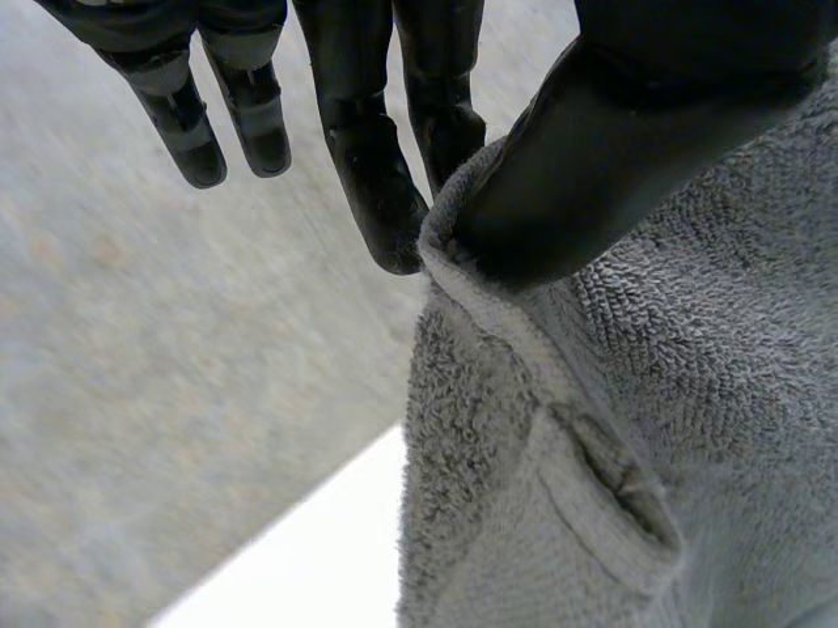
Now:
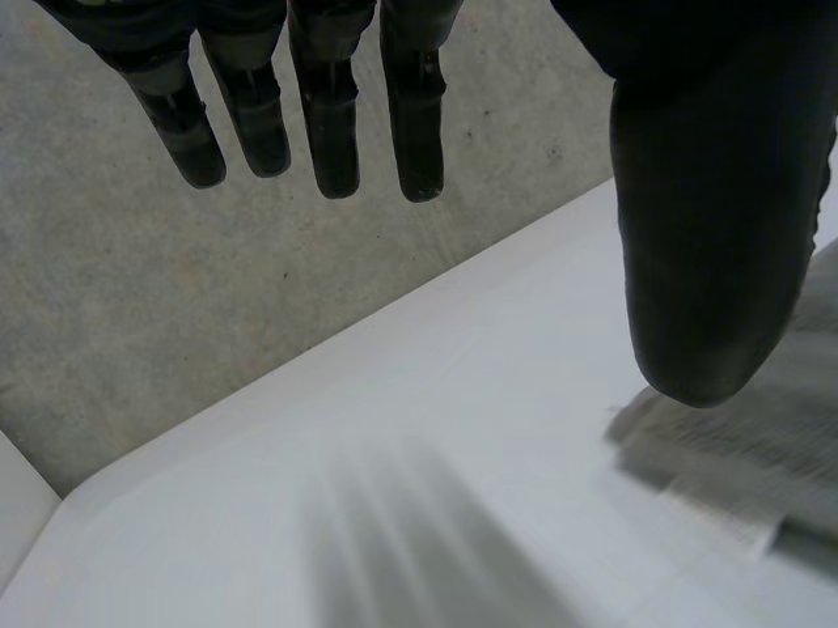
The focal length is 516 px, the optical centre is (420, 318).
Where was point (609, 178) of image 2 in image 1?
hidden
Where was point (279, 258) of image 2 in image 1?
[267, 418]
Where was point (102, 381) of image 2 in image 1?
[100, 569]
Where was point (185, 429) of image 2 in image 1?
[189, 605]
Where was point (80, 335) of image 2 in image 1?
[77, 525]
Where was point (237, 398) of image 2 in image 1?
[239, 562]
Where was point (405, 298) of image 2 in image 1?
[386, 438]
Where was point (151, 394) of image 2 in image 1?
[150, 573]
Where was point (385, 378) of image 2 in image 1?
[393, 527]
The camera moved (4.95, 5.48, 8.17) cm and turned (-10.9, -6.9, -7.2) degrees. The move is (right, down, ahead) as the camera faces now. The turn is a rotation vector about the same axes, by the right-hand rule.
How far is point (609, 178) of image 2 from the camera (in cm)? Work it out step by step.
In image 1: hidden, so can't triangulate
Depth by eye ≈ 78.8 cm
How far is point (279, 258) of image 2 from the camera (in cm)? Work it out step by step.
In image 1: (267, 418)
Lens distortion: small
With the camera's turn undone = (267, 418) rotated by (10.9, 6.9, 7.2) degrees = (330, 302)
Parallax in x = 330 − 279 = 51 px
Pixels from centre = 330 − 420 = -90 px
Depth = (focal length × move right − pixels from centre × move ahead) / parallax = (516 × 4.95 − (-90) × 8.17) / 51 = (2554.2 − (-735.3)) / 51 = 3289.5 / 51 = 64.5 cm
